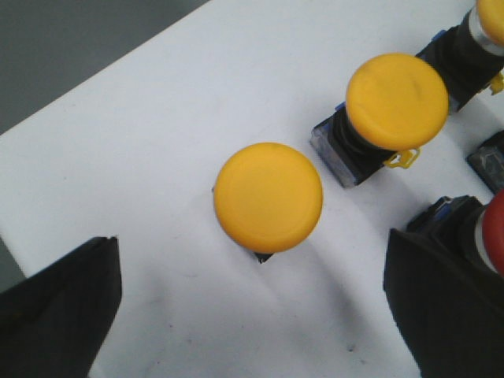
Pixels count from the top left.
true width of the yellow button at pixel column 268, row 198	4 centimeters
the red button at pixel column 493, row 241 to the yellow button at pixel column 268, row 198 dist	8 centimeters
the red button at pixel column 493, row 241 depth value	13 centimeters
